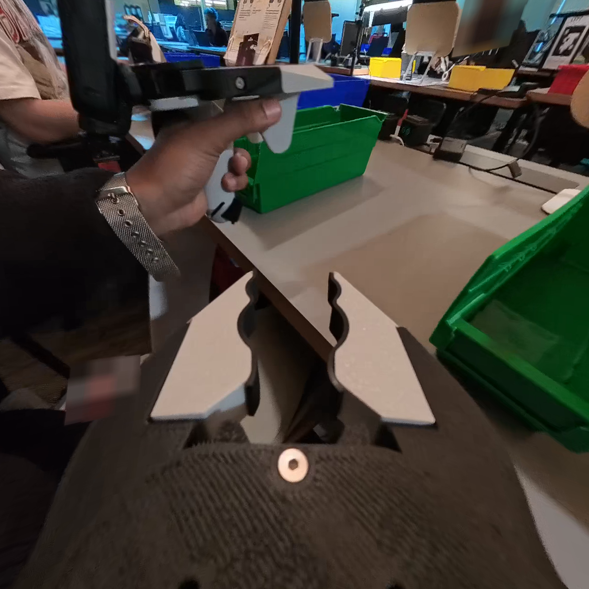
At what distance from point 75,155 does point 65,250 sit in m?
0.769

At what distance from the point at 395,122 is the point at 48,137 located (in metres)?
0.920

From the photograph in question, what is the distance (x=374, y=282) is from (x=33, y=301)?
0.987 feet

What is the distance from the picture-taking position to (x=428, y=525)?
0.139ft

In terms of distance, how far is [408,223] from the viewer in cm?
37.4

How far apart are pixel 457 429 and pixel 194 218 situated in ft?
0.771

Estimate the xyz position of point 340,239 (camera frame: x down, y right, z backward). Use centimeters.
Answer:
(-7.5, 6.3, -33.7)

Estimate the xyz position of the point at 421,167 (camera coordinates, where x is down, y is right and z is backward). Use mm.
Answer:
(-284, 284, -550)

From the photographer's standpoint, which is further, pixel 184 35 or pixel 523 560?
pixel 184 35

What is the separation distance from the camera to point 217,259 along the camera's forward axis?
3.329 feet

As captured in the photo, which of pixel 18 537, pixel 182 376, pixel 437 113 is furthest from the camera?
pixel 437 113

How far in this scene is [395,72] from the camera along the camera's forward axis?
186.3 cm

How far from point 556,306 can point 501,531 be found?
32.8 centimetres

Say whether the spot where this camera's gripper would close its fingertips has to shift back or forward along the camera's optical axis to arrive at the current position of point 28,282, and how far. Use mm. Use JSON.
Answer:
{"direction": "forward", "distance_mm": 25}

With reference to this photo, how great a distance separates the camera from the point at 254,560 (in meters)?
0.039

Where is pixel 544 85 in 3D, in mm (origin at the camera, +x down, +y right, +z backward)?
(-1616, 1926, -1907)

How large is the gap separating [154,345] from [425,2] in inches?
91.44

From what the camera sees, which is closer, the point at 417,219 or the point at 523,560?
the point at 523,560

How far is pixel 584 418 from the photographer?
135mm

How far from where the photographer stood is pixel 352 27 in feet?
9.238

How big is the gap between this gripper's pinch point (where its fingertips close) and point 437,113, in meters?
0.741

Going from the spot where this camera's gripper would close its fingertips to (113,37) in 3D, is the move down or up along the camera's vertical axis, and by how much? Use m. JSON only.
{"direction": "up", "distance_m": 0.136}

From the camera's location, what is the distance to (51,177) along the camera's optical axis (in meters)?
0.186

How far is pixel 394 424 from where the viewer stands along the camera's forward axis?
0.062 meters

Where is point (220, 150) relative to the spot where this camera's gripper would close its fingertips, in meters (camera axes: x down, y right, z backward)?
(-0.100, -0.059, -0.043)

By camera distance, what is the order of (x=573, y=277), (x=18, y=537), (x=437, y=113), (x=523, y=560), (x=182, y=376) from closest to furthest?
1. (x=523, y=560)
2. (x=182, y=376)
3. (x=18, y=537)
4. (x=573, y=277)
5. (x=437, y=113)

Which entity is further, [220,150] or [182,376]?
[220,150]
